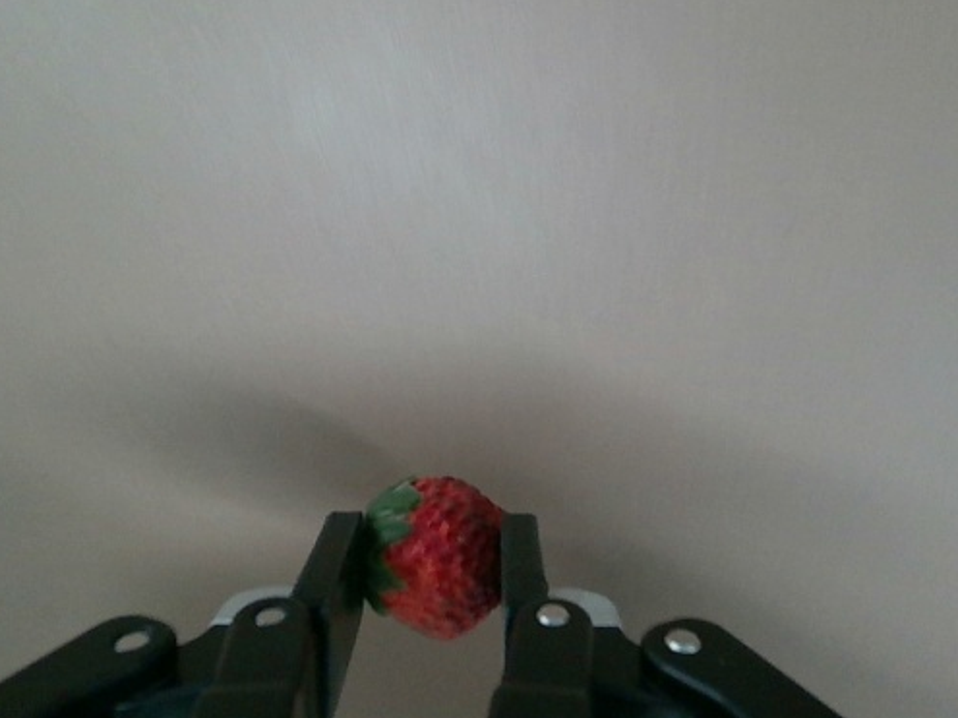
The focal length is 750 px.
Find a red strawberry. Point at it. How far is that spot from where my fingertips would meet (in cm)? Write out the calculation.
Where the fingertips would meet: pixel (429, 559), depth ≈ 16.4 cm
Red strawberry: pixel (434, 566), depth ≈ 14.9 cm
Ahead = object depth − fingertip depth = 14.9 − 16.4 = -1.5 cm
Right of the fingertips ≈ 0.2 cm
Down from the fingertips ≈ -0.4 cm
Distance = √(ahead² + right² + down²) = √((-1.5)² + 0.2² + (-0.4)²) = 1.6 cm
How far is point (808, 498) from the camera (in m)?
0.206
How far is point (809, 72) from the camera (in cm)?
20.6
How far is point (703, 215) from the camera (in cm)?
20.6
